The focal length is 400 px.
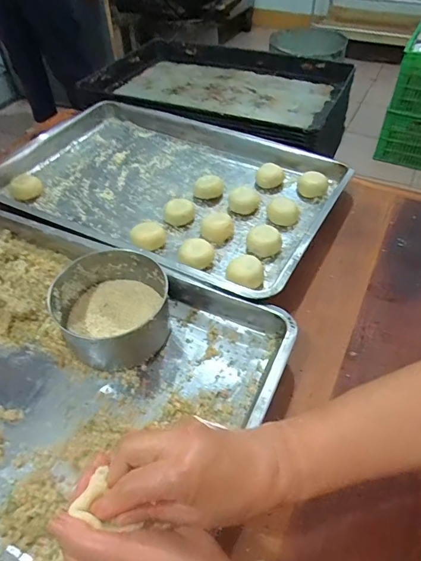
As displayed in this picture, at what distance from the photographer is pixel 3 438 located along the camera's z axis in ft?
1.477

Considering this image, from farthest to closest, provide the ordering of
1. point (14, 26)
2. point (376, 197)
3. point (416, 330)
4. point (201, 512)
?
point (14, 26) → point (376, 197) → point (416, 330) → point (201, 512)

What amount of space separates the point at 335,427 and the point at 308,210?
46.8 centimetres

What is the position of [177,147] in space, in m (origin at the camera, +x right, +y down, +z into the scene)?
(-0.070, -0.283, 0.863)

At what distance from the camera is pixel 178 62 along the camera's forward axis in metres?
1.181

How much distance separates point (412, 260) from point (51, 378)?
55.5 centimetres

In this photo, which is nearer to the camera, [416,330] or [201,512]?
[201,512]

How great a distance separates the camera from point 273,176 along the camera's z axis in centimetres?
75.5

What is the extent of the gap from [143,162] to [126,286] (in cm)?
36.2

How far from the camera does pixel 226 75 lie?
1100mm

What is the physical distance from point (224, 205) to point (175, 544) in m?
0.555

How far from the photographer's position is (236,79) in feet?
3.521

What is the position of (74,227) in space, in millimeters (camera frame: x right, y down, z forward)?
(-210, -81, 624)

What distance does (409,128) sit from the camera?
5.842ft

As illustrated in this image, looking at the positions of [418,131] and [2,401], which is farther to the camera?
[418,131]

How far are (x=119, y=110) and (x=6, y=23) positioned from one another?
1.208 meters

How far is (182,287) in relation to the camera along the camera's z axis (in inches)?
21.90

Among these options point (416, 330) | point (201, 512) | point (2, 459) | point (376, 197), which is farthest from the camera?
point (376, 197)

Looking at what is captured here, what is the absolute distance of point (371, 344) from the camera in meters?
0.537

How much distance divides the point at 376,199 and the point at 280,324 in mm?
382

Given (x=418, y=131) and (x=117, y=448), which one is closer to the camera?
(x=117, y=448)

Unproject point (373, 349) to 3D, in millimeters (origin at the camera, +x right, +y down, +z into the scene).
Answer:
(214, 91, 530)

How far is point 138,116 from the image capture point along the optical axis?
90.6cm
